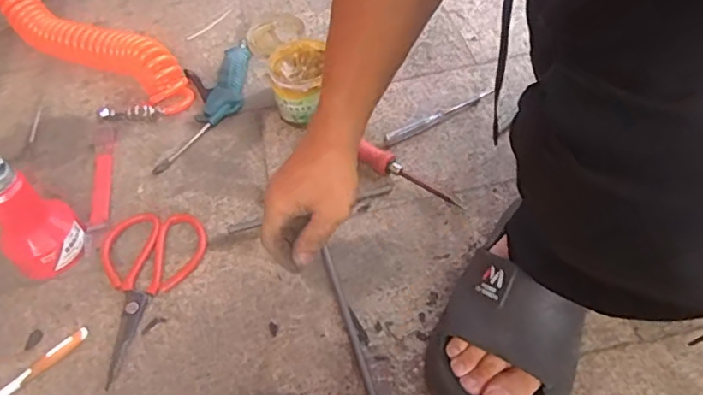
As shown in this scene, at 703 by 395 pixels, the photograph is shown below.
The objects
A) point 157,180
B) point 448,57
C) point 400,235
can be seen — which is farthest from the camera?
point 448,57

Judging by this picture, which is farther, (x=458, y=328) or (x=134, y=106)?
(x=134, y=106)

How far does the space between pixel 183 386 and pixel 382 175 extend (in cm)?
30.0

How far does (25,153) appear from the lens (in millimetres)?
700

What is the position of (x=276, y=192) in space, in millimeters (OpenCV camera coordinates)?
(-63, -4, 463)

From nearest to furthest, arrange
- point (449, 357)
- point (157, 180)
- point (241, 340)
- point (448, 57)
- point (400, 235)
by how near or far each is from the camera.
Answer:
point (449, 357), point (241, 340), point (400, 235), point (157, 180), point (448, 57)

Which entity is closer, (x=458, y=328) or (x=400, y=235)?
(x=458, y=328)

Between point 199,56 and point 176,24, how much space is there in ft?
0.315

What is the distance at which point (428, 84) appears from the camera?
0.726m

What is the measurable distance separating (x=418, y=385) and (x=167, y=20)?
2.209 ft

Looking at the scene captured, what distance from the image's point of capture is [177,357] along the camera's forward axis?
1.689 feet

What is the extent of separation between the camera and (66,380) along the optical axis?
0.507 metres

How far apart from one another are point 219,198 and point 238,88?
0.167 meters

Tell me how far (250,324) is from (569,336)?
0.928ft

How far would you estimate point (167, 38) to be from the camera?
834 millimetres

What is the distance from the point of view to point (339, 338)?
51.4 cm

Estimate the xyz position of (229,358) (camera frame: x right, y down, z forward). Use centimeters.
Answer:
(-11.3, 14.9, 51.1)

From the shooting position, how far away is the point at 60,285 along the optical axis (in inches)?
22.48

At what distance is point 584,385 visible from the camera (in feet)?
1.554

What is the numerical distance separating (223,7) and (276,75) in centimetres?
27.9

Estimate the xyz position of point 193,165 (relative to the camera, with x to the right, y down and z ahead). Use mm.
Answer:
(-190, -39, 664)

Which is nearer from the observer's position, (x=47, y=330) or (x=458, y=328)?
(x=458, y=328)

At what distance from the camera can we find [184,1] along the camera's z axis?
2.917ft
